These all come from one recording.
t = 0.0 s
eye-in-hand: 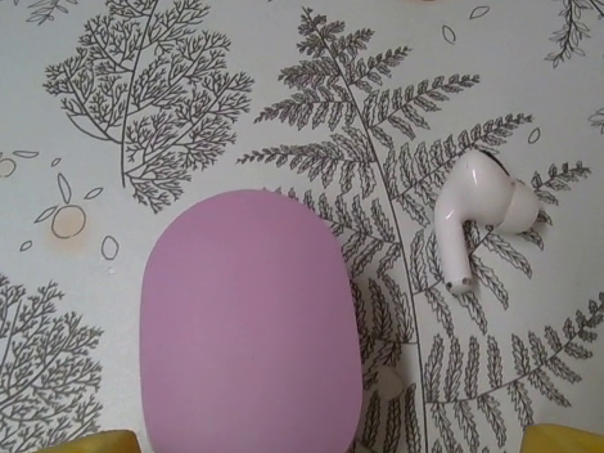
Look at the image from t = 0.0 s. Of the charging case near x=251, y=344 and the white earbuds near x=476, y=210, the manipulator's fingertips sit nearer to the charging case.
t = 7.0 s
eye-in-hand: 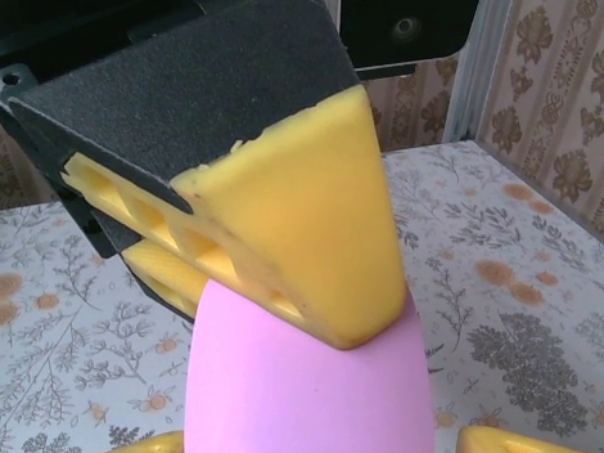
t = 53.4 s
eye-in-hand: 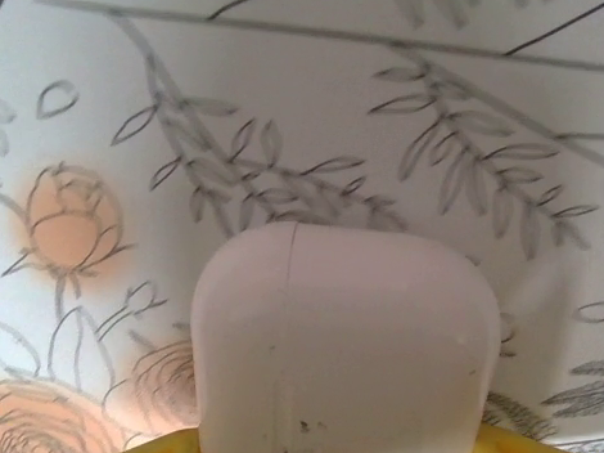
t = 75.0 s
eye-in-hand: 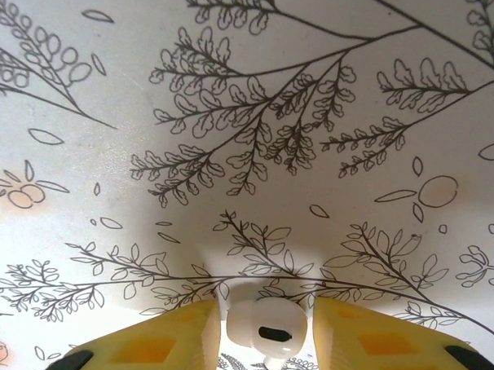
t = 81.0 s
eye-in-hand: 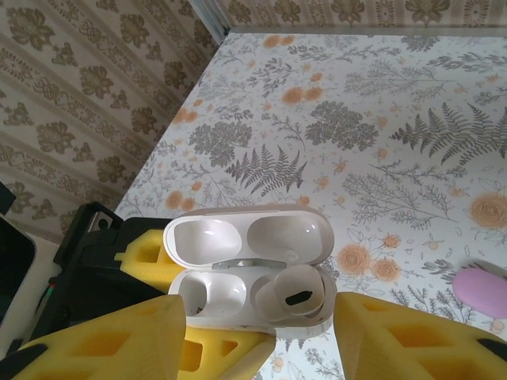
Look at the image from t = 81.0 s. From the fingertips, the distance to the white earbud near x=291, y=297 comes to 0.011 m.
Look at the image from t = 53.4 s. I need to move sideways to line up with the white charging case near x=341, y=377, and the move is 0.001 m to the right.
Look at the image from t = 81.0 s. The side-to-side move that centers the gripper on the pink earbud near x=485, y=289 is 0.239 m to the right.
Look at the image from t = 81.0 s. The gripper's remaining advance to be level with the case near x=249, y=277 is 0.016 m.
